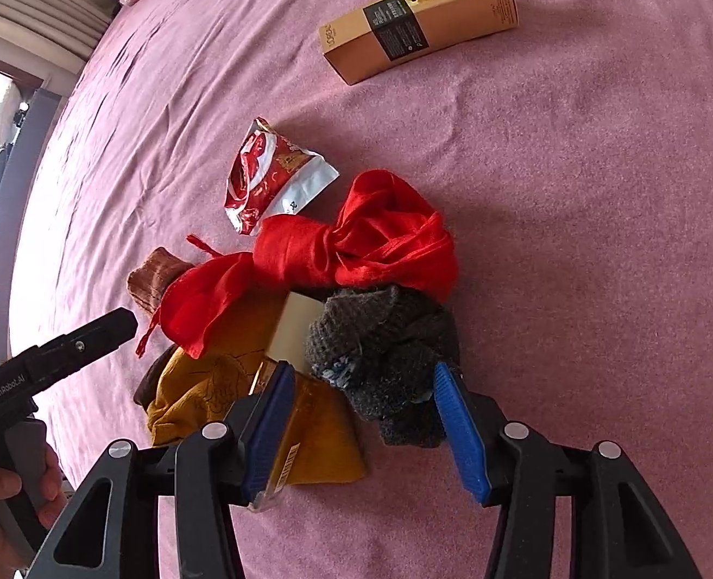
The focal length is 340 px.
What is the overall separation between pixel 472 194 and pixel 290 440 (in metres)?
0.153

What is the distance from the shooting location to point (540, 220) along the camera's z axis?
139 millimetres

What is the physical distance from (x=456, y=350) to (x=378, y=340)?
0.038 m

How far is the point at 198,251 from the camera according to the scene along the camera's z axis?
0.780ft

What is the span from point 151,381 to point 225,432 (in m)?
0.148

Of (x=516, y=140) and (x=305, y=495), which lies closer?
(x=516, y=140)

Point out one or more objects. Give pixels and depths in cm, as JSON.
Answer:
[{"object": "gold box", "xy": [420, 22], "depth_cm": 14.7}, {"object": "wrapper", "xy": [271, 174], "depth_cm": 17.7}, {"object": "grey sock", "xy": [387, 353], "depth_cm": 12.7}]

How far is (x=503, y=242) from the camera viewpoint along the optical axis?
0.146m

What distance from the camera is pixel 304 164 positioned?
0.172 meters

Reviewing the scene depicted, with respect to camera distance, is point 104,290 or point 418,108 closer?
point 418,108

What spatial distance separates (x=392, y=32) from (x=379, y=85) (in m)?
0.038

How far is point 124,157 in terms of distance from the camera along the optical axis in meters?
0.340

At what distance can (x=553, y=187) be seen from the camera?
5.39 inches

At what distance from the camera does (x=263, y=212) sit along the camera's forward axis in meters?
0.183

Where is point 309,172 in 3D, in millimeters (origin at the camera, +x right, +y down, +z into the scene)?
(-25, -63, 172)

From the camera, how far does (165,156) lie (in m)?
0.285

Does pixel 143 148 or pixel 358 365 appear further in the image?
pixel 143 148

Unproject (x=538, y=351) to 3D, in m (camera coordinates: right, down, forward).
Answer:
(0.082, 0.029, 0.133)
